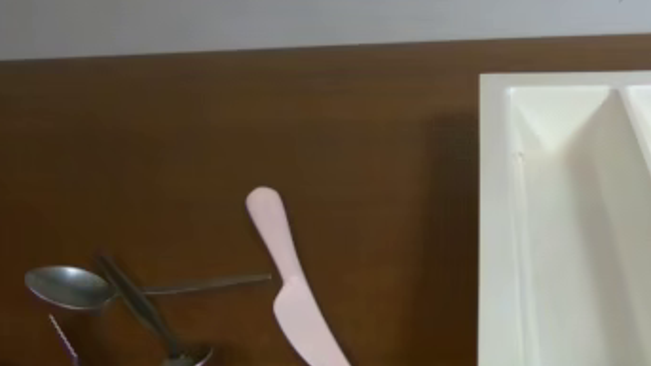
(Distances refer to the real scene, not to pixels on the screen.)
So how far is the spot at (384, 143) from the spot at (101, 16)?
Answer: 36.1 cm
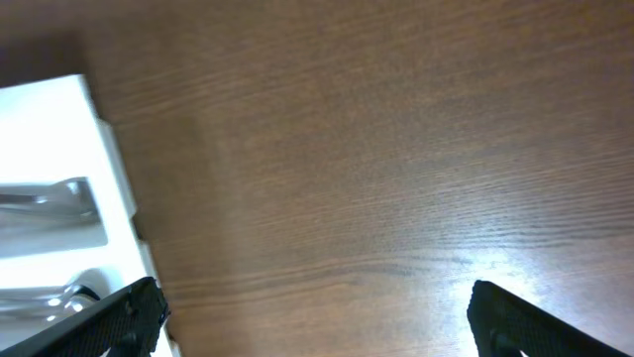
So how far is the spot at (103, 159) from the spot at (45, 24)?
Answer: 12.5 cm
